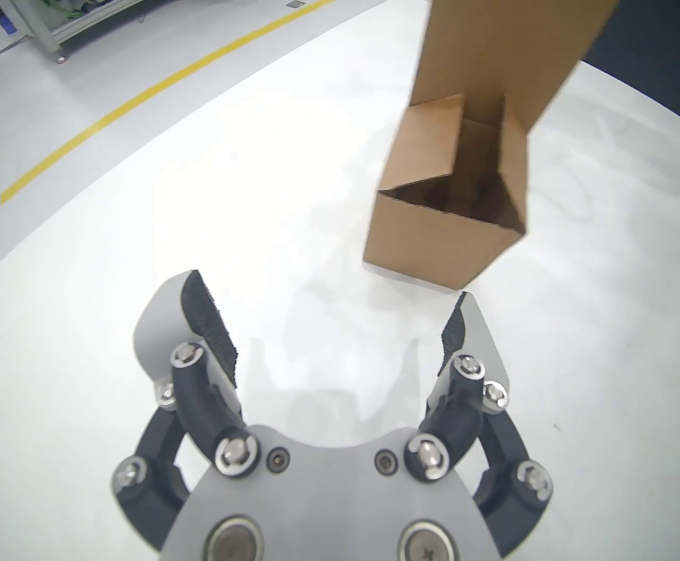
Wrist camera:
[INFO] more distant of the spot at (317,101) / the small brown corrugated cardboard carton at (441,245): spot at (317,101)
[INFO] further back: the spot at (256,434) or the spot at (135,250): spot at (135,250)
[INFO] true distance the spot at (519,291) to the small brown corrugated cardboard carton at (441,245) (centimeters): 9
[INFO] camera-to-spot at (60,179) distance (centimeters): 117
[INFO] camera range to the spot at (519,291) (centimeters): 20
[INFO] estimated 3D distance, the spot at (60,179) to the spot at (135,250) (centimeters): 160
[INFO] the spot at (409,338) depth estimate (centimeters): 19
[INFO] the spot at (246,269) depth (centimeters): 21
